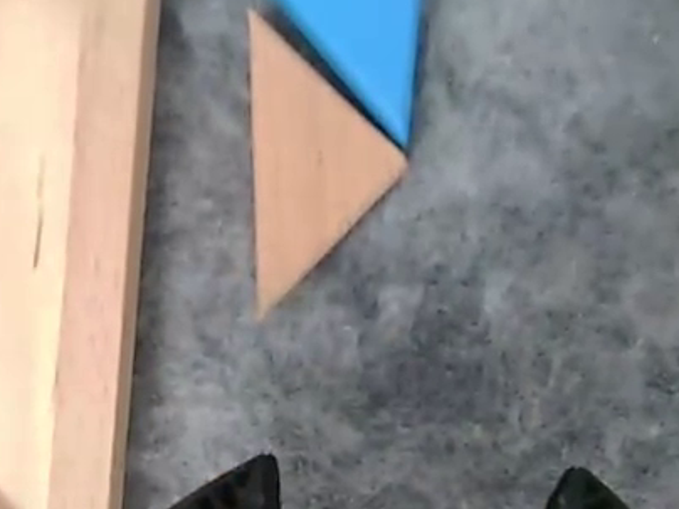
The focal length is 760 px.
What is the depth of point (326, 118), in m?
0.119
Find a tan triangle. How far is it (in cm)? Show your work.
Location: (308, 177)
Edges: (253, 164), (407, 161)
Size in pixels = √((407 − 253)² + (164 − 161)²) = 154 px
Actual size ≈ 2.5 cm
Depth = focal length × actual size / size in pixels = 760 × 2.5 / 154 = 12.3 cm
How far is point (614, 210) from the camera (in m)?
0.130
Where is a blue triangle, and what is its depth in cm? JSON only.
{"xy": [357, 17], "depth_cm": 11.8}
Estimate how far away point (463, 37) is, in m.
0.126
